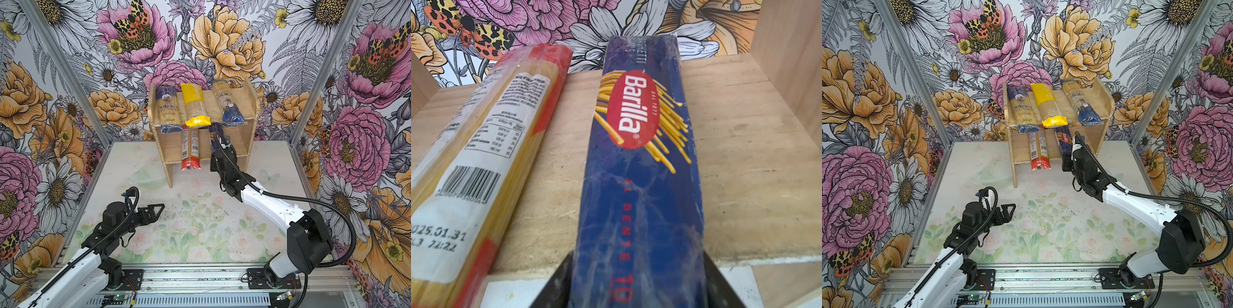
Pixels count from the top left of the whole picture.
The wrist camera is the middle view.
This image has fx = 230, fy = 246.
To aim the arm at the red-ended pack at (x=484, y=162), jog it 0.097 meters to the left and 0.003 meters up.
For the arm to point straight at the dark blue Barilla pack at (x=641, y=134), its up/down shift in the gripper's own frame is 0.036 meters up.
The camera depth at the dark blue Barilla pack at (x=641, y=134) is 0.111 meters.
